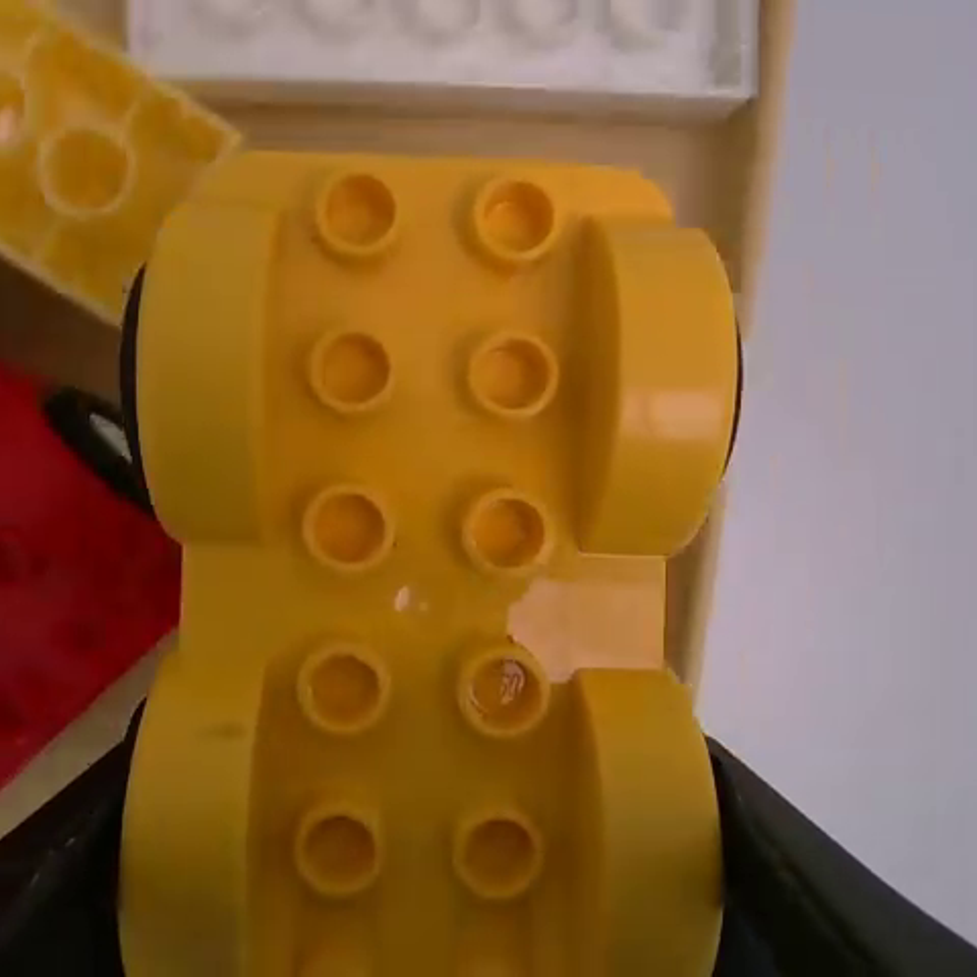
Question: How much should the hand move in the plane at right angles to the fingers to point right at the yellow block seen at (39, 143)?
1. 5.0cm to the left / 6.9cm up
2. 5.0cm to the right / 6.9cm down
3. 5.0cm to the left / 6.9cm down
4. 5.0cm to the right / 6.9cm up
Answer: 1

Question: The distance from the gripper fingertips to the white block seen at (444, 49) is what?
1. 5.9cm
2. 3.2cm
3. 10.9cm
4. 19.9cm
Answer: 3

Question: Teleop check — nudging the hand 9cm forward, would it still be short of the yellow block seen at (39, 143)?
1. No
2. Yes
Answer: 1

